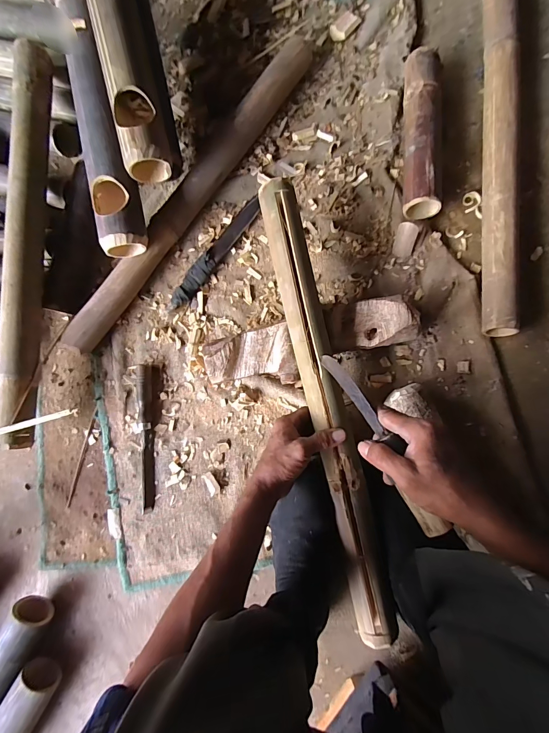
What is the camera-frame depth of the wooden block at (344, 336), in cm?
52.5
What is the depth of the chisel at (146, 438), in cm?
57.8
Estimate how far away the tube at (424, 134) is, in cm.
56.4
